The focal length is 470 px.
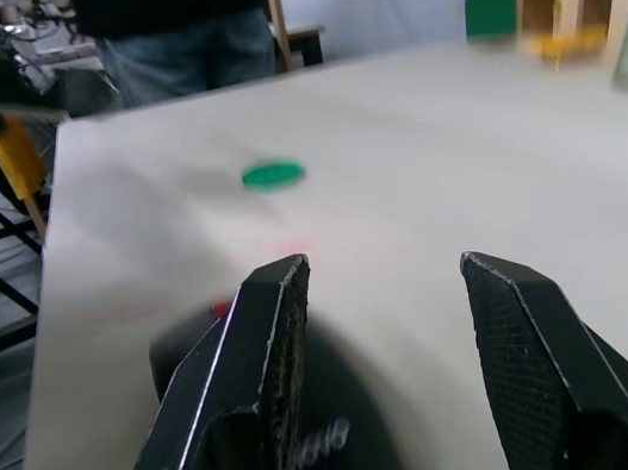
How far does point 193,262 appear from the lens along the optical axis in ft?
0.857

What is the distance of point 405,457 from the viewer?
131mm

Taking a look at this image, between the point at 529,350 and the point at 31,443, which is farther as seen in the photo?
the point at 31,443

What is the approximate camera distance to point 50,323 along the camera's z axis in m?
0.230

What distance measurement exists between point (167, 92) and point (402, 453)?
86.7 cm

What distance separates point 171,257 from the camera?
27.0 cm

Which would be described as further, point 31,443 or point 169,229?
point 169,229

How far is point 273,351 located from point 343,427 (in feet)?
0.213

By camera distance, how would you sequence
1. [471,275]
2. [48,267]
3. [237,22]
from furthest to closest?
[237,22]
[48,267]
[471,275]

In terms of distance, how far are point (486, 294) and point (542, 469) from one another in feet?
0.100

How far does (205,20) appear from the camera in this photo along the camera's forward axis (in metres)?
0.851

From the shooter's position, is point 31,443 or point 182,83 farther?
point 182,83

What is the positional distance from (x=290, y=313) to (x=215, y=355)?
1.5 cm

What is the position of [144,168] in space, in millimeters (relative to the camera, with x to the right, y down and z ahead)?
(-148, -59, 421)

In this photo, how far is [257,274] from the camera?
0.268 ft

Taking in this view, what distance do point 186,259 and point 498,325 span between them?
212 mm

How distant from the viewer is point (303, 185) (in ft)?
1.098

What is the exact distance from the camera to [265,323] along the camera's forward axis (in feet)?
0.224

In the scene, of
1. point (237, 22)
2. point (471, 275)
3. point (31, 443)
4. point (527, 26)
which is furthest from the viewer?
point (237, 22)

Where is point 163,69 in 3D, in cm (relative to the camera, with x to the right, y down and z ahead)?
(-27.2, -30.1, 86.7)

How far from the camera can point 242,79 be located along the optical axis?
2.974 feet

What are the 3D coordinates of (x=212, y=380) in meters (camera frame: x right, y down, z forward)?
(-0.013, 0.019, 0.062)

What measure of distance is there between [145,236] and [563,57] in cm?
52.4
